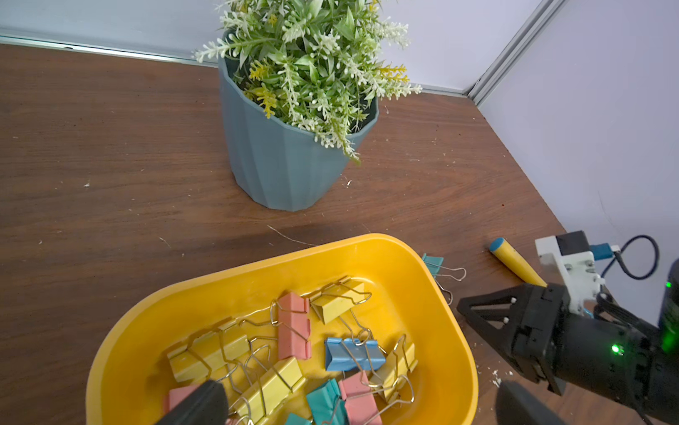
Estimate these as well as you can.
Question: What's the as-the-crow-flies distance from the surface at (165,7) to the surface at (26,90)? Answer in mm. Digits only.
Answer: 161

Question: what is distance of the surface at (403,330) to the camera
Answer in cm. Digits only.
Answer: 28.4

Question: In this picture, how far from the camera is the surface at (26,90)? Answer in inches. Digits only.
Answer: 11.2

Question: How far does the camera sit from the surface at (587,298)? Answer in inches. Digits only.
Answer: 9.7

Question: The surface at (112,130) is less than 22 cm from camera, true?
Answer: nope

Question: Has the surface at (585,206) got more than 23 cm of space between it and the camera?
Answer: yep

